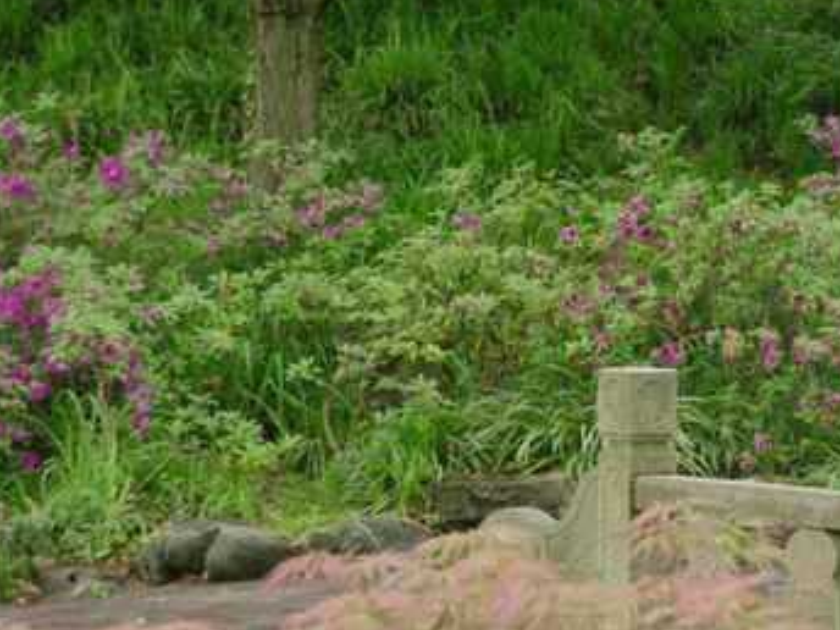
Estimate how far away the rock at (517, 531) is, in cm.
1070.3
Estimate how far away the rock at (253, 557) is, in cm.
1058.6
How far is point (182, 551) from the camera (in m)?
10.586
